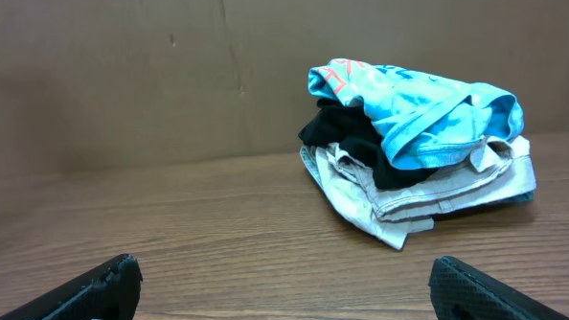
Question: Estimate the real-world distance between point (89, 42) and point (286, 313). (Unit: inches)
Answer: 22.1 in.

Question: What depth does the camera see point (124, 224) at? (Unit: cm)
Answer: 47.2 cm.

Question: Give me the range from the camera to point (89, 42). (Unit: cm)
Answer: 55.1 cm.

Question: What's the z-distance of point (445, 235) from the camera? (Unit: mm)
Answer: 367 mm.

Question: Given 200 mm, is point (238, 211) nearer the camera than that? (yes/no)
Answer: No.

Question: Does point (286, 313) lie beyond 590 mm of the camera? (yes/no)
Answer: No.

